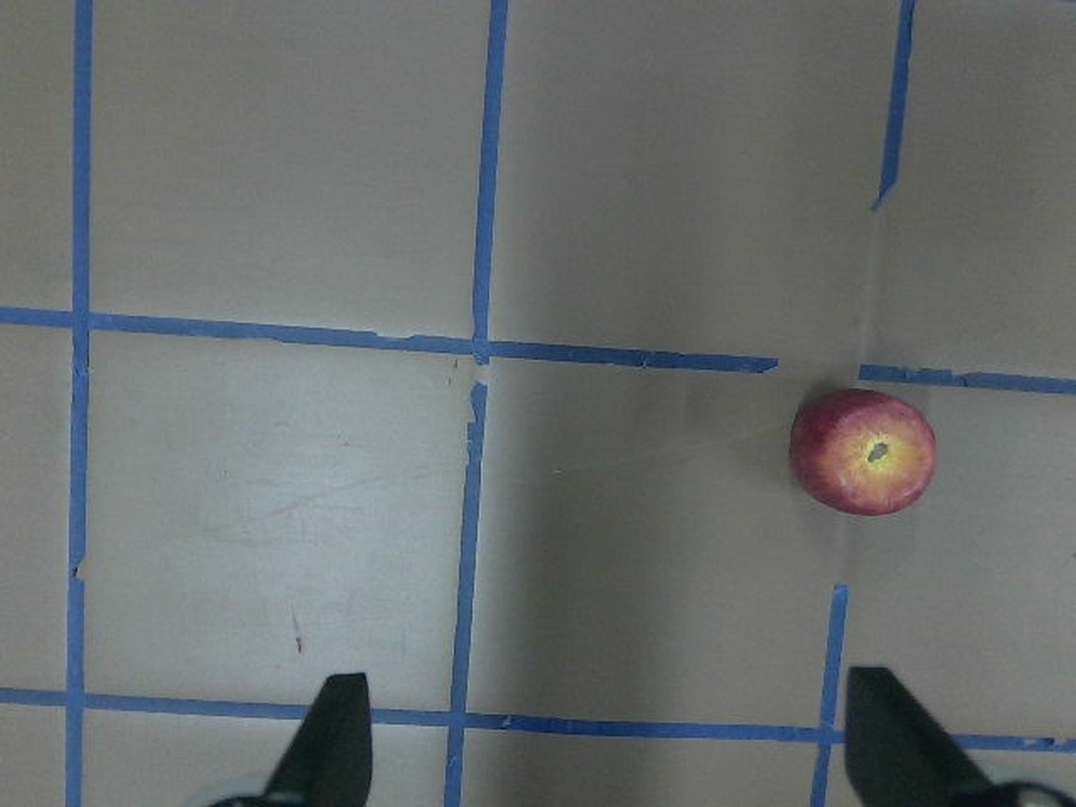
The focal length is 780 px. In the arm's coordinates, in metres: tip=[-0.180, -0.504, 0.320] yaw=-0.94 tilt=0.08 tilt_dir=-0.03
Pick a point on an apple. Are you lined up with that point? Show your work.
Apple: pixel (861, 446)
Going straight down, the gripper lands at: (542, 472)
Error right in the image ≈ 0.173 m
Error up in the image ≈ 0.017 m
Image right, in the arm's axes = (cos(yaw), sin(yaw)) = (cos(-0.94), sin(-0.94)) = (0.590, -0.808)
Image up, in the arm's axes = (-sin(yaw), cos(yaw)) = (0.808, 0.590)
Move = error right × image right + error up × image up = 0.173 × (0.590, -0.808) + 0.017 × (0.808, 0.590) = (0.116, -0.130) m
Target = tip + move = (-0.180, -0.504) + (0.116, -0.130) = (-0.064, -0.634) m
Distance to move = √(0.116² + (-0.130)²) = 0.174 m
Lined up (within 0.02 m)? 0.174 ≥ 0.02, so no
